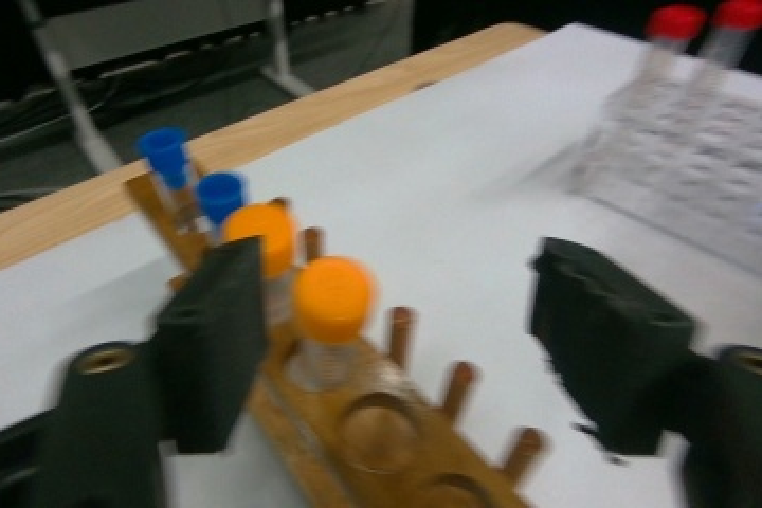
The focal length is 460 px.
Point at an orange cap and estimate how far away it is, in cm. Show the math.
Location: (333, 282)
Edge pixels: (334, 257), (334, 343)
Span in the image = 343 - 257 = 86 px
Actual span ≈ 2.2 cm
Distance from the camera = focal length * actual span / span in the image = 460 * 2.2 / 86 = 11.8 cm
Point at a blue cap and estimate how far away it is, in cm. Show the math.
Location: (221, 185)
Edge pixels: (203, 208), (242, 176)
Span in the image = sqrt((242 - 203)^2 + (208 - 176)^2) = 50 px
Actual span ≈ 1.7 cm
Distance from the camera = focal length * actual span / span in the image = 460 * 1.7 / 50 = 15.6 cm
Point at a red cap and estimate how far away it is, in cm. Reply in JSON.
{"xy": [682, 26], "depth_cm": 25.2}
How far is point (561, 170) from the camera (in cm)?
36.4
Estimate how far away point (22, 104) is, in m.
1.715
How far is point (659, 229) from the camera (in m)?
0.315
